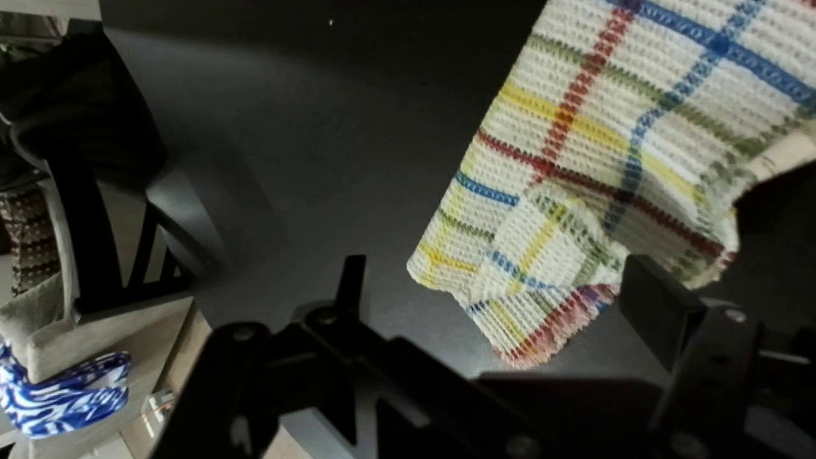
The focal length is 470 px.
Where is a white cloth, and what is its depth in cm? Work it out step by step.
Pixel: (593, 143)
Edges: (498, 93), (736, 222)
Size in pixels = √((736 - 498)² + (222 - 93)²) = 271 px
Actual size ≈ 12.8 cm
Depth = focal length · actual size / size in pixels = 470 · 12.8 / 271 = 22.2 cm
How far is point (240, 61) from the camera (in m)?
0.46
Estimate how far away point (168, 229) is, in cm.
65.8
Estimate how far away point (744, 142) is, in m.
0.20
